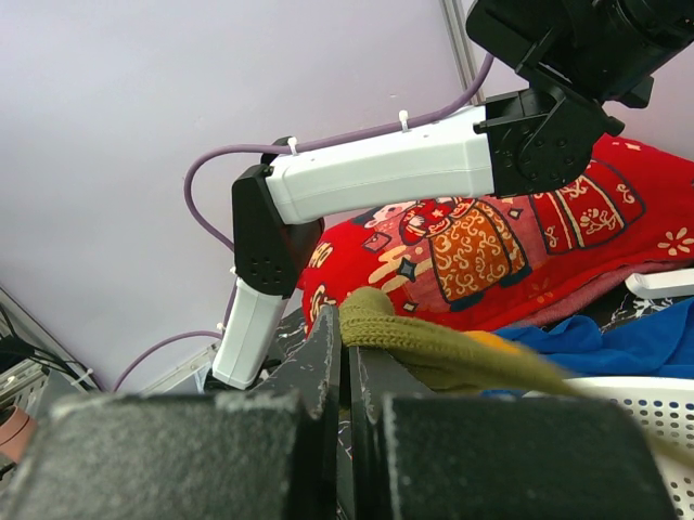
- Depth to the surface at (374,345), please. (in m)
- 0.107 m
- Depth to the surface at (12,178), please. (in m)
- 0.676 m
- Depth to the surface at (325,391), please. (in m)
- 0.079 m
